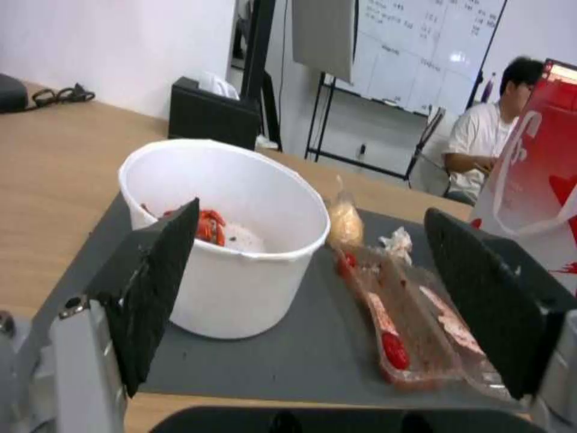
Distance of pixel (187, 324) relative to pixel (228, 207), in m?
0.179
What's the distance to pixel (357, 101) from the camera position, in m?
3.142
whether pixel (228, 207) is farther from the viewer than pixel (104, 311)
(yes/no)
Yes.
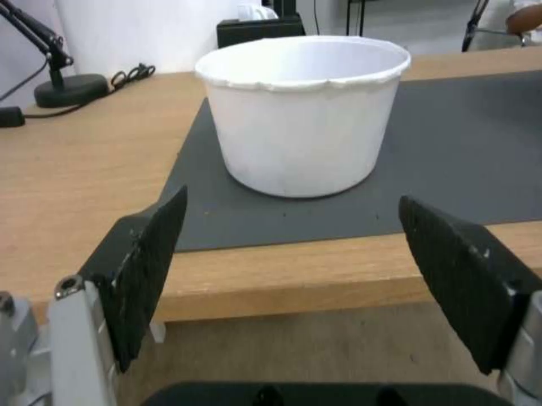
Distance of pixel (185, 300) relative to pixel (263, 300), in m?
0.062
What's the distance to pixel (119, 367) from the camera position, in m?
0.080
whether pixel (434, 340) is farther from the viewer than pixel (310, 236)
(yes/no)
Yes.
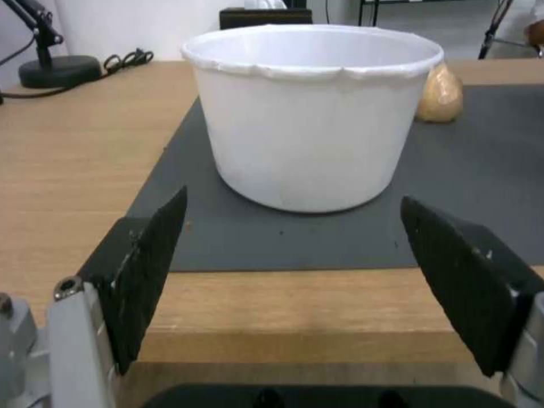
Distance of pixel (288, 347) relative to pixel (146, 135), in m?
0.303
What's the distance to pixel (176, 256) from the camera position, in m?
0.207
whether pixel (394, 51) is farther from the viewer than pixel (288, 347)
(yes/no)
Yes.
